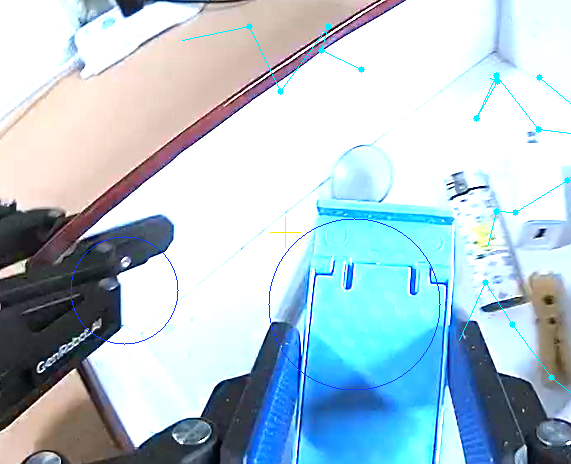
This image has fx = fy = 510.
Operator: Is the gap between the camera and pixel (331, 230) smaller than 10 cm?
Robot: no
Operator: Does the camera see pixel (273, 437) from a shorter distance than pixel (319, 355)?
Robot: yes
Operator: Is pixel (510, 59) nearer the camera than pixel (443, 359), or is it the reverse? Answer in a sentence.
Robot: It looks like pixel (443, 359) is nearer.
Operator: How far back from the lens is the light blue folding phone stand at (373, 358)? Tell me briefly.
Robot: Roughly 12.1 cm.
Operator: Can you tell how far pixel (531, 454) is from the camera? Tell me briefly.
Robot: Somewhere near 7.1 cm.
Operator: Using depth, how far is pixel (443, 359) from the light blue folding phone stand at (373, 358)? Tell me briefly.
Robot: Close to 1.7 cm.
